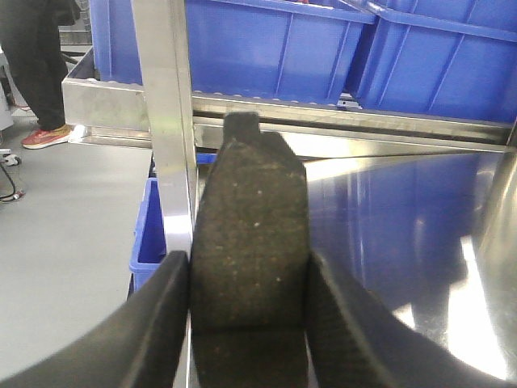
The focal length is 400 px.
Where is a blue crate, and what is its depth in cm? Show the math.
Location: (418, 64)
Endpoints: (428, 113), (447, 20)
Size in the image = √((447 − 428)² + (113 − 20)²) = 95 px
Physical size ≈ 16.6 cm
Distance from the camera = focal length × physical size / size in the image = 400 × 16.6 / 95 = 69.9 cm
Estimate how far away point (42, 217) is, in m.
1.728
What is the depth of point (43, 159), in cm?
212.8
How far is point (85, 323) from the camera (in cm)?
129.0
